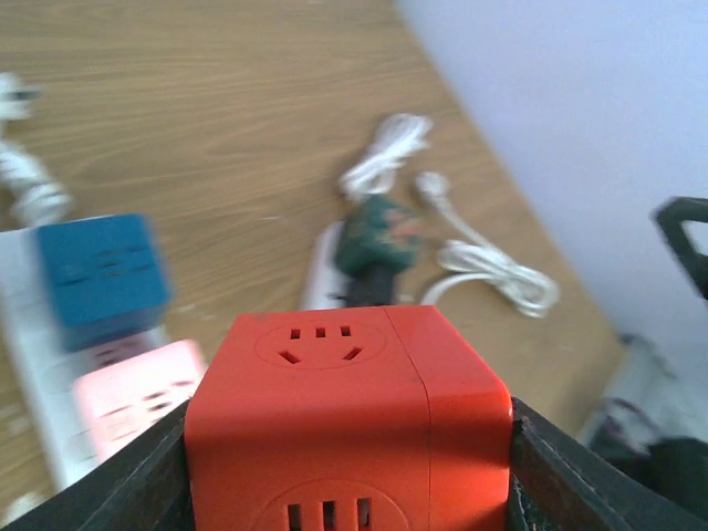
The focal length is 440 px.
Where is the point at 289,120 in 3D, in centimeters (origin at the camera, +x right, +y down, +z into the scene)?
(-7.0, -16.6, 48.0)

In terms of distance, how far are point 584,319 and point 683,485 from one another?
267 millimetres

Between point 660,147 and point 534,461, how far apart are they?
0.67m

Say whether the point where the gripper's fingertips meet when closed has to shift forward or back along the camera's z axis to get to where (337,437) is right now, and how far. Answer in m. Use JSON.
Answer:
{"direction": "back", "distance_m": 0.020}

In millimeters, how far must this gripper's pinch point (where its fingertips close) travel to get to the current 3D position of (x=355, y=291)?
276

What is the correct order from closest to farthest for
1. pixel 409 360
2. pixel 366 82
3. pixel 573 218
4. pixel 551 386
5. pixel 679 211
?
pixel 409 360 → pixel 679 211 → pixel 551 386 → pixel 366 82 → pixel 573 218

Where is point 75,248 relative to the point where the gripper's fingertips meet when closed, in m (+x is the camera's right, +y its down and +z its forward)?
(-0.151, -0.046, 0.138)

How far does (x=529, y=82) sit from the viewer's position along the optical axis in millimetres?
671

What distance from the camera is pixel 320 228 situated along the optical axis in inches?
17.44

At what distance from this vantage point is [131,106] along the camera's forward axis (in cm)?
38.5

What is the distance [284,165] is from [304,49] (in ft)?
0.63

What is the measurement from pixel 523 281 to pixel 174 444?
52.6 centimetres

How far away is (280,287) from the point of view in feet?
1.29

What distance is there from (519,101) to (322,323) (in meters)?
0.70

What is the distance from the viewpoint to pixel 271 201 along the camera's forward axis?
42.5 centimetres

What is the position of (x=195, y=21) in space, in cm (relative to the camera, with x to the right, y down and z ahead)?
(-17.1, -27.0, 46.6)

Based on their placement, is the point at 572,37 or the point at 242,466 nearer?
the point at 242,466

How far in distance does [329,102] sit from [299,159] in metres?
0.11

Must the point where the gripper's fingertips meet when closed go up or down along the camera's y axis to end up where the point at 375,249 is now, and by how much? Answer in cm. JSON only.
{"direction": "up", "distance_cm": 5.1}

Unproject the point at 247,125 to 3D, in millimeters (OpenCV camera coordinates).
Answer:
(-108, -149, 446)

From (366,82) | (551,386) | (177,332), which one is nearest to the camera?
(177,332)

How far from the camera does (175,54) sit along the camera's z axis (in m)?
0.43

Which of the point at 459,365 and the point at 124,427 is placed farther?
the point at 124,427

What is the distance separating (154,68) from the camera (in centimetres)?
41.5

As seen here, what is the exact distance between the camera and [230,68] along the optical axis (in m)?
0.47

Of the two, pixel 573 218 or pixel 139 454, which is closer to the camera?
pixel 139 454

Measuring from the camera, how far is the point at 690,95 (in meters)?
0.54
